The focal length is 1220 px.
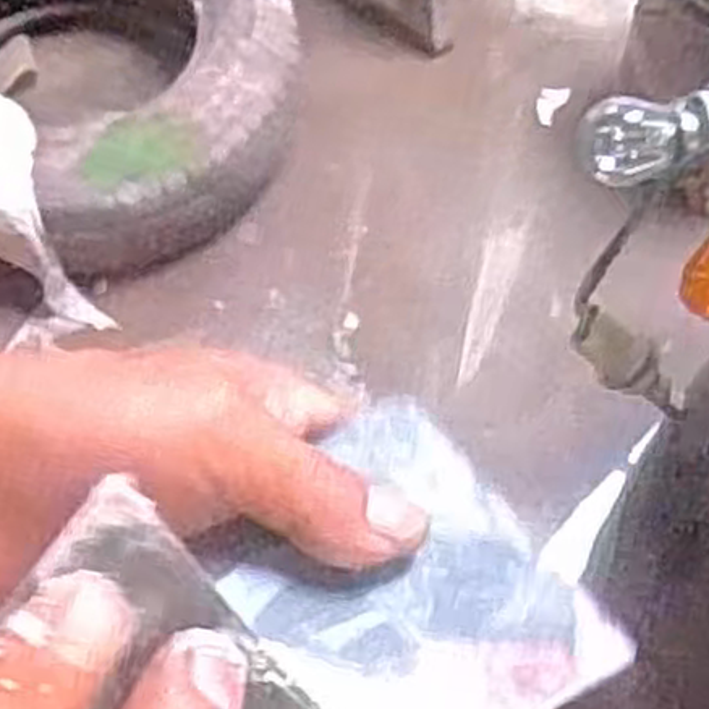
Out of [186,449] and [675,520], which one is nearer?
[186,449]

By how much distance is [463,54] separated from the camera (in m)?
2.040

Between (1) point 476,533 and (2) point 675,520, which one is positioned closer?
(1) point 476,533

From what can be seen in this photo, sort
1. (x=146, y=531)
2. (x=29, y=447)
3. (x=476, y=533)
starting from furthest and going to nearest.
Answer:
(x=476, y=533), (x=29, y=447), (x=146, y=531)

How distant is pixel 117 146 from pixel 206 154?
11.4 cm

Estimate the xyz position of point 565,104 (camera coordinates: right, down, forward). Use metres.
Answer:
(0.340, -0.403, 1.982)

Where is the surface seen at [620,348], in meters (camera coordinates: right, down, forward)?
(0.089, -0.002, 0.408)

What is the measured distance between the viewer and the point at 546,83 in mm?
1991

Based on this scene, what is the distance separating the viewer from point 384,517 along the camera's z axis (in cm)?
29.9

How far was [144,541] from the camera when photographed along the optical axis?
21.0cm

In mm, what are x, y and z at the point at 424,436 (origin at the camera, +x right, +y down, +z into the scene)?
(18, 21, 315)

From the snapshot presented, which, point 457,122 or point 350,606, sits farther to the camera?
point 457,122

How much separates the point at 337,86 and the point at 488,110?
0.857 ft

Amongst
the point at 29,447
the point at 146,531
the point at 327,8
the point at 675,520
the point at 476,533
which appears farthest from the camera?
the point at 327,8

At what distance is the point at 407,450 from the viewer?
12.31 inches

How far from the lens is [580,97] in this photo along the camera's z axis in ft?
6.433

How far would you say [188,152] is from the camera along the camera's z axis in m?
1.569

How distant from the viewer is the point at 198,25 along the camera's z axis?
5.741 feet

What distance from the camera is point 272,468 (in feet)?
0.937

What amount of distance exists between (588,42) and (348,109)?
41.1 centimetres

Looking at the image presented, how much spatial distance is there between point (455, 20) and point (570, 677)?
1864mm

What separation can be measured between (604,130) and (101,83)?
61.79 inches

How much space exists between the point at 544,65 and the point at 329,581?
5.913 feet
